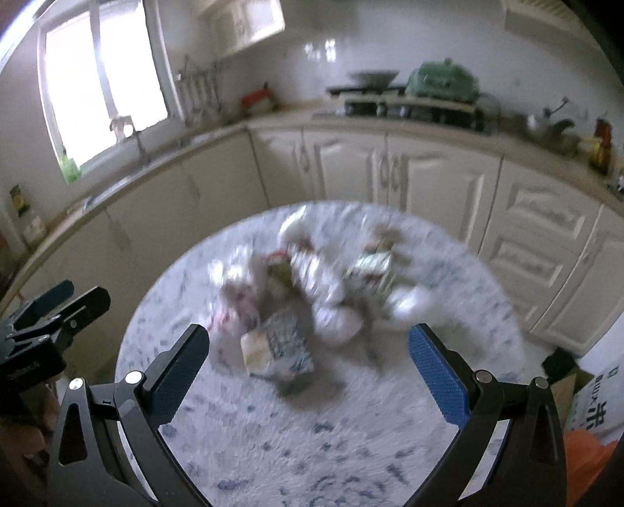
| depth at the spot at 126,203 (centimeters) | 83.8 |
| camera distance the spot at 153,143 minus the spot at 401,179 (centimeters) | 44.1 |
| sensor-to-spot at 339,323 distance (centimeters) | 23.0 |
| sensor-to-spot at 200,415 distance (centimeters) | 20.0 |
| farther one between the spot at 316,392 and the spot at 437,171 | spot at 437,171 |
